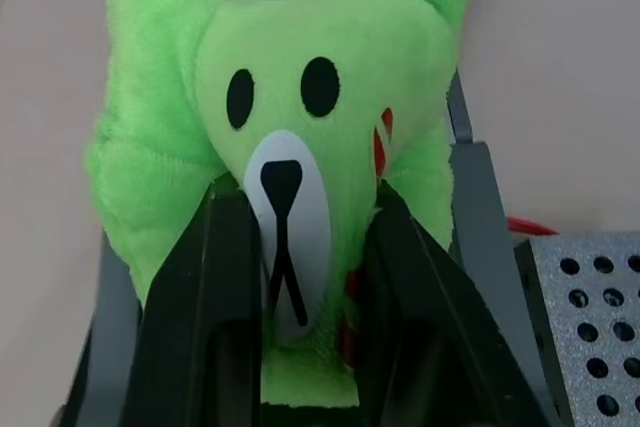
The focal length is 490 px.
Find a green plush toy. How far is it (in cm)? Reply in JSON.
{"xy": [307, 94], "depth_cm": 7.6}
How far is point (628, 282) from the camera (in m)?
0.143
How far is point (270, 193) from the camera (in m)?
0.075
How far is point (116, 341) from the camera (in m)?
0.125
